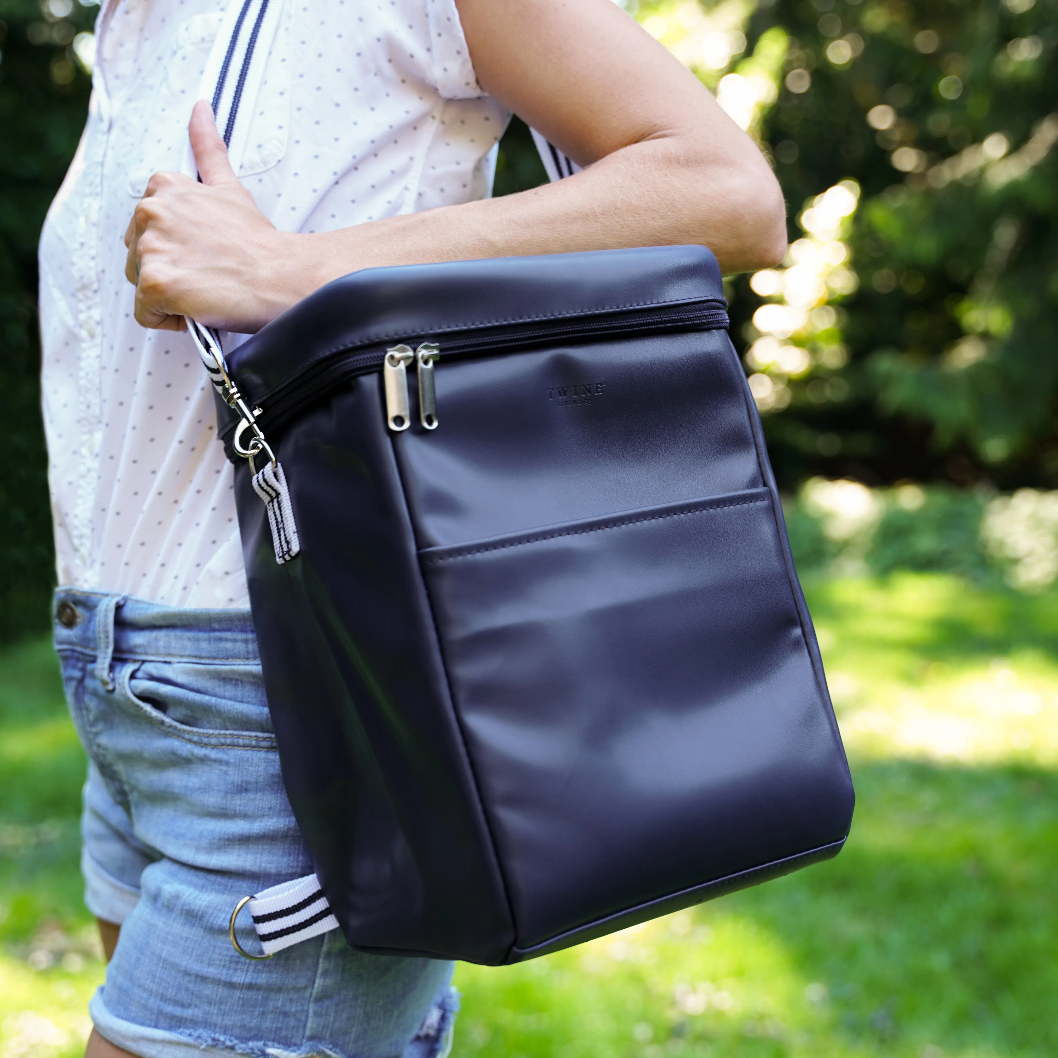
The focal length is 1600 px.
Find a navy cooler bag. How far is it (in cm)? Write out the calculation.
Position in the image: (526, 601)
Edges: (452, 268), (600, 934)
Size in pixels = √((600 - 452)² + (934 - 268)²) = 682 px
True size ≈ 37.8 cm
Distance = focal length · true size / size in pixels = 1600 · 37.8 / 682 = 88.7 cm
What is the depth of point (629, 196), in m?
0.958
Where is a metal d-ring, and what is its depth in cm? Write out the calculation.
Position in the image: (235, 937)
Edges: (235, 905), (255, 962)
Size in pixels = √((255 - 235)² + (962 - 905)²) = 60 px
True size ≈ 3.6 cm
Distance = focal length · true size / size in pixels = 1600 · 3.6 / 60 = 96.0 cm
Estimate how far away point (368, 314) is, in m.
0.857
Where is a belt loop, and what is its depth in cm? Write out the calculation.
Position in the image: (106, 638)
Edges: (104, 689), (109, 596)
Size in pixels = √((109 - 104)² + (689 - 596)²) = 93 px
True size ≈ 5.9 cm
Distance = focal length · true size / size in pixels = 1600 · 5.9 / 93 = 101.5 cm
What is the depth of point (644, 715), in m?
0.885
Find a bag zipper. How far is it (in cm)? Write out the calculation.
Position in the image: (471, 347)
Edges: (261, 414), (725, 306)
Size in pixels = √((725 - 261)² + (414 - 306)²) = 476 px
True size ≈ 26.1 cm
Distance = focal length · true size / size in pixels = 1600 · 26.1 / 476 = 87.7 cm
